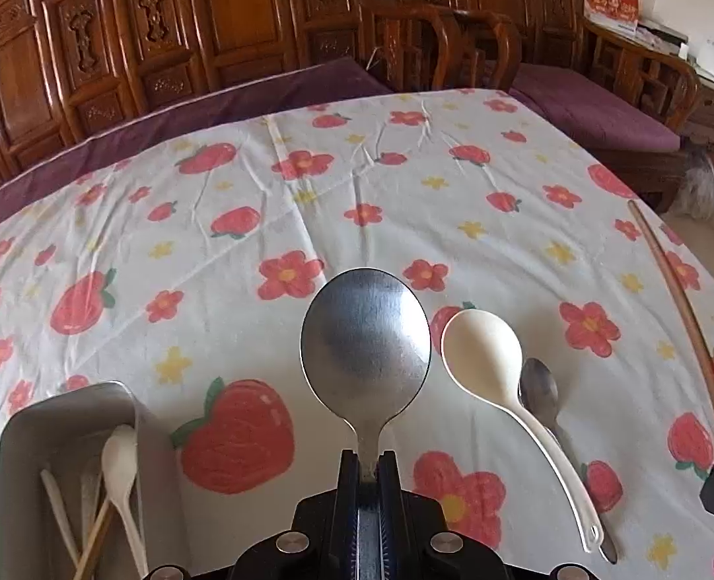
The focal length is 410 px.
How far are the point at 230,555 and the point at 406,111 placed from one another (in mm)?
562

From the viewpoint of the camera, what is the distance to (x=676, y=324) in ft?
0.924

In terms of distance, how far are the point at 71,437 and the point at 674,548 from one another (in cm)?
42.4

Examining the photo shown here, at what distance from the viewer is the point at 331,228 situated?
36.6 cm

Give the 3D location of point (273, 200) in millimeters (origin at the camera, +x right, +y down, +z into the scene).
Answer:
(-84, -93, 404)

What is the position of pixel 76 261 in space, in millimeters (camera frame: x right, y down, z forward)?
(-308, -45, 372)

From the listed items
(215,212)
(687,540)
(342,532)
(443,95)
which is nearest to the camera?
(342,532)

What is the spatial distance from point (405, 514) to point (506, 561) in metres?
0.151

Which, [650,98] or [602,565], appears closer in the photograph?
[602,565]

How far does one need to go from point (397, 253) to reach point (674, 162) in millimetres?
1094

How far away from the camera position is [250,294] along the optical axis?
0.316 meters

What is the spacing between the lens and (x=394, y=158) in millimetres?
450

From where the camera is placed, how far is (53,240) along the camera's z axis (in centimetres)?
41.1

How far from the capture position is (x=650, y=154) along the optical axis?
0.828 metres

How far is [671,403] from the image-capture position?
0.231 m

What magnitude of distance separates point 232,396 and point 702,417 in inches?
14.03

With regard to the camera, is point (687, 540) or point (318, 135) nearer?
point (687, 540)

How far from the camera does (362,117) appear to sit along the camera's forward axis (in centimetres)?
53.6

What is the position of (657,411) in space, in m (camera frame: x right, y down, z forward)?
(0.221, 0.078, 0.229)

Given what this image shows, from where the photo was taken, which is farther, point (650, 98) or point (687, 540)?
point (650, 98)

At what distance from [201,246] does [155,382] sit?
145mm

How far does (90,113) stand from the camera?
3.082 feet

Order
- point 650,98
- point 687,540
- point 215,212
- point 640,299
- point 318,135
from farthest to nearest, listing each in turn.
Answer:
point 650,98, point 318,135, point 215,212, point 640,299, point 687,540
